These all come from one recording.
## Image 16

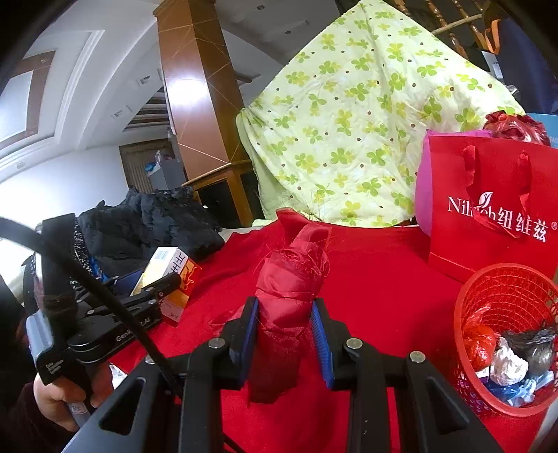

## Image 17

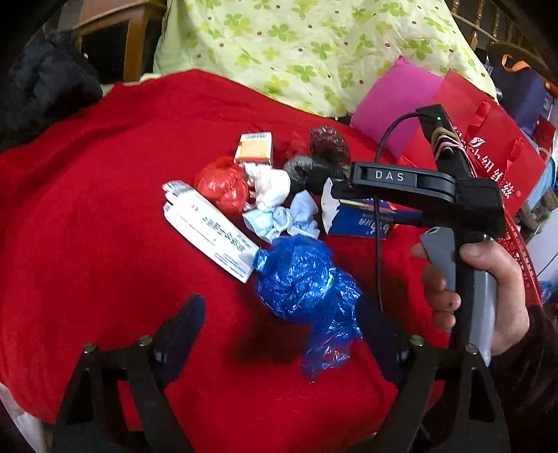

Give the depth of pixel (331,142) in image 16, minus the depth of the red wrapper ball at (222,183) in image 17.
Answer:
82.9 centimetres
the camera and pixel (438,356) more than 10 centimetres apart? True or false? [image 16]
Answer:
True
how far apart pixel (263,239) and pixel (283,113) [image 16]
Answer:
About 78.0 centimetres
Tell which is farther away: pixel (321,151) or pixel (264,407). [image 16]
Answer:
Pixel (321,151)
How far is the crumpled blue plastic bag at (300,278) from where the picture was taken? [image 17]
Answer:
About 14.1 centimetres
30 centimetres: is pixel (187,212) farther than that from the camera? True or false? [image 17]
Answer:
False
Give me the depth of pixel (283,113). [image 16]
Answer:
About 109.0 centimetres
